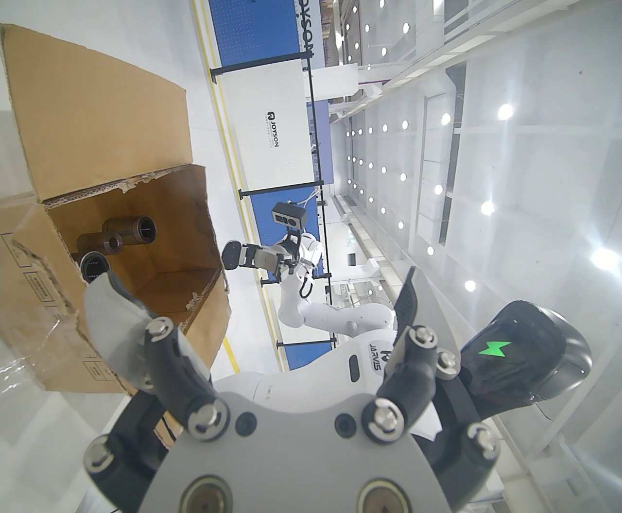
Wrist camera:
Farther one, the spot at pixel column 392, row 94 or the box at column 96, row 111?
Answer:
the spot at pixel column 392, row 94
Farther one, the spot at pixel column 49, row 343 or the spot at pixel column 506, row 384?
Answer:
the spot at pixel column 506, row 384
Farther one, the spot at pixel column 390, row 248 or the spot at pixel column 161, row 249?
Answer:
the spot at pixel column 390, row 248
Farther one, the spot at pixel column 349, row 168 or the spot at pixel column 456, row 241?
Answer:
the spot at pixel column 349, row 168
